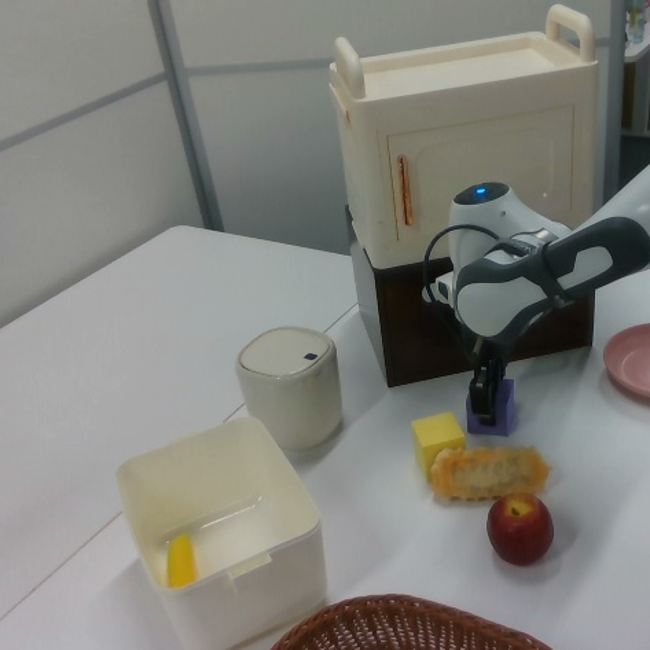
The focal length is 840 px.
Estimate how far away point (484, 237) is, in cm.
100.5
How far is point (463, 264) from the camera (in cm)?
103.6
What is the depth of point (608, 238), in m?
0.81
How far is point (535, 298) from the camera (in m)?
0.89
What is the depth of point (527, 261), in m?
0.88
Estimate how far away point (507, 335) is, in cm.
93.7
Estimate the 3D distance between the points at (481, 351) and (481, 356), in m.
0.009
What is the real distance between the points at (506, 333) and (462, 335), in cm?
19.5
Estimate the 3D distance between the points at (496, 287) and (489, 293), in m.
0.01
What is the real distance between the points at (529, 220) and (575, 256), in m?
0.16
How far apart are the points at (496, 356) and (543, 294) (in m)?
0.25
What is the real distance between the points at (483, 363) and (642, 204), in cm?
38.6
